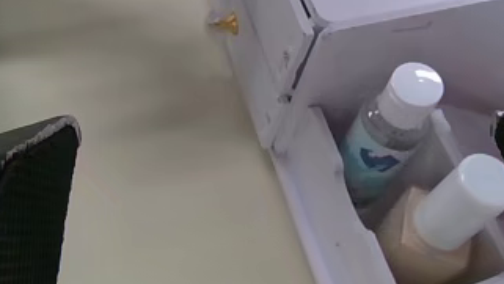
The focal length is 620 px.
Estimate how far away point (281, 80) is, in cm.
30.9
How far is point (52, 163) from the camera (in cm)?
9.1
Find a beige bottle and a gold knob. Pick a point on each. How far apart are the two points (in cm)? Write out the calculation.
Beige bottle: pixel (429, 228), depth ≈ 25.7 cm
Gold knob: pixel (226, 24), depth ≈ 37.6 cm
Difference in the image plane ≈ 12.8 cm
Depth difference = 37.6 - 25.7 = 11.9 cm
Distance = √(difference in the image plane² + depth difference²) = √(12.8² + 11.9²) = 17.5 cm
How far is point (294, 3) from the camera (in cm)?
28.6
